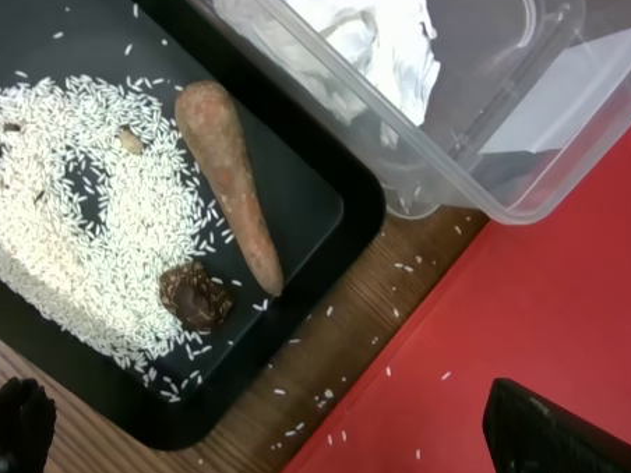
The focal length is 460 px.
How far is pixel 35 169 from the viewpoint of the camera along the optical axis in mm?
236

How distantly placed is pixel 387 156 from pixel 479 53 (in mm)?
92

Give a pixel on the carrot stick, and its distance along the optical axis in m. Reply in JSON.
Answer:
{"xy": [233, 179], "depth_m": 0.240}

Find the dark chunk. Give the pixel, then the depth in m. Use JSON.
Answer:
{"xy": [194, 293], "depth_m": 0.240}

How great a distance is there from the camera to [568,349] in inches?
13.02

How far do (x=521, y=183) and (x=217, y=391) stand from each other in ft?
0.63

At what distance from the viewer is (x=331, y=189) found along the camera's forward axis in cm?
28.1

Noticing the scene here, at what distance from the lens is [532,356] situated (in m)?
0.32

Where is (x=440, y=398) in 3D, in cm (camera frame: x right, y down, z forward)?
(8.2, 10.8, 30.9)

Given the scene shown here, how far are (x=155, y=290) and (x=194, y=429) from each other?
0.08 metres

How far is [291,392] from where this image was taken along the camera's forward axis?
0.29 meters

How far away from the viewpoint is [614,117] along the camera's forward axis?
0.21m

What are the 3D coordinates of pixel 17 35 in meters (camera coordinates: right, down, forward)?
(-0.163, -0.110, 0.232)

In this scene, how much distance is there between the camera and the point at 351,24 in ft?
0.82

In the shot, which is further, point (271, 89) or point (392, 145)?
point (392, 145)

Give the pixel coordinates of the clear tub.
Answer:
(547, 116)

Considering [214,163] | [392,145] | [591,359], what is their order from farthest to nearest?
1. [591,359]
2. [392,145]
3. [214,163]

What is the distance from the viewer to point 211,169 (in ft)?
0.79

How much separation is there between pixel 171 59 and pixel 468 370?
27.2 cm
